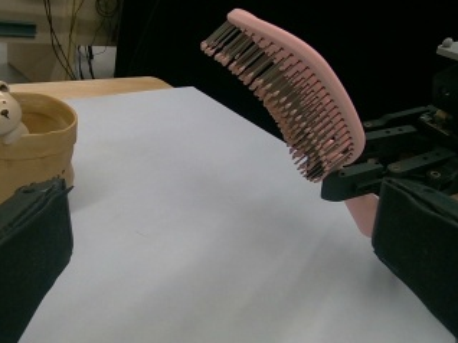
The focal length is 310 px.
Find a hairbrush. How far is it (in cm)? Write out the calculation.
Location: (281, 68)
Endpoints: (265, 107), (323, 60)
Size in the image = √((323 - 265)² + (107 - 60)²) = 75 px
Real size ≈ 4.1 cm
Distance from the camera = focal length × real size / size in the image = 310 × 4.1 / 75 = 16.9 cm
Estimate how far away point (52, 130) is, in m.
0.27
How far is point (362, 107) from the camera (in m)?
1.04
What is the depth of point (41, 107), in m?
0.26
